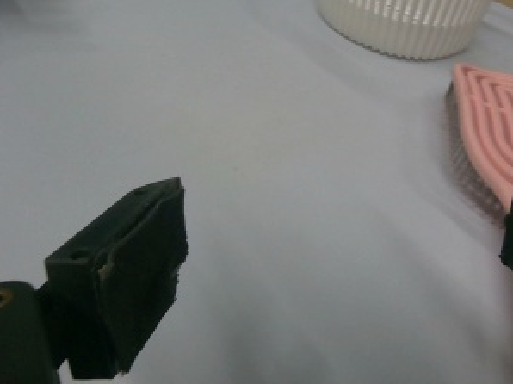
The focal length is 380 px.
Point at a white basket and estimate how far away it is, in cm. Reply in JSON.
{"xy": [408, 12], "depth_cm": 27.9}
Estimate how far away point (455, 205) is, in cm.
20.5
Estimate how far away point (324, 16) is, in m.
0.337
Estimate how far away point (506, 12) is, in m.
0.396
